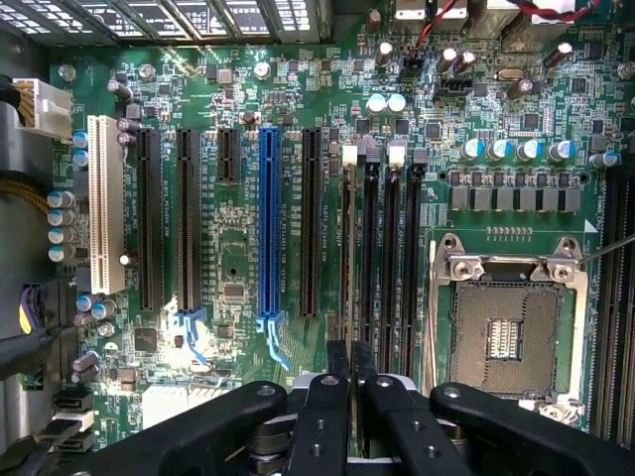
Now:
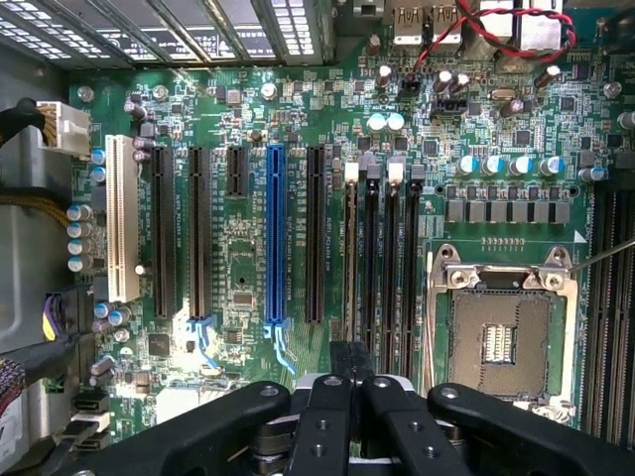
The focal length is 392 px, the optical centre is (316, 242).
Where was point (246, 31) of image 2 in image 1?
[239, 6]
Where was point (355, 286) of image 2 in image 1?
[353, 277]
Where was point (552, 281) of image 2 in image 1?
[561, 272]
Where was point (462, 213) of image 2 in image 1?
[467, 201]
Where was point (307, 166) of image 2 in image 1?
[302, 150]
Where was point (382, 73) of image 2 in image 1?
[383, 51]
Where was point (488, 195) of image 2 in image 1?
[494, 182]
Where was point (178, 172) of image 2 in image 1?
[165, 156]
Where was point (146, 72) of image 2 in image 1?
[132, 50]
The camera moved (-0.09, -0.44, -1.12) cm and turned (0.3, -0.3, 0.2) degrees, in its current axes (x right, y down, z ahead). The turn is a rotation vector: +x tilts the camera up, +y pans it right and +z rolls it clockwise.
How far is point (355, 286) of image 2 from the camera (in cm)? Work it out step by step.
In image 1: (353, 277)
Lens distortion: small
Without the rotation = (353, 277) rotated by (-0.3, 0.3, -0.2) degrees = (355, 279)
Parallax in y = 279 − 286 = -7 px, too small to triangulate
Depth by eye ≈ 20.2 cm
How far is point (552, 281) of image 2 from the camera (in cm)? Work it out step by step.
In image 1: (561, 272)
Lens distortion: small
Without the rotation = (561, 272) rotated by (-0.3, 0.3, -0.2) degrees = (564, 273)
Parallax in x = 564 − 552 = 12 px
Pixels from centre = 564 − 316 = 248 px
Depth = (focal length × move right − pixels from centre × move ahead) ÷ parallax = (392 × (-0.09) − 248 × (-1.12)) ÷ 12 = (-35.28 − (-277.76)) ÷ 12 = 242.48 ÷ 12 = 20.2 cm
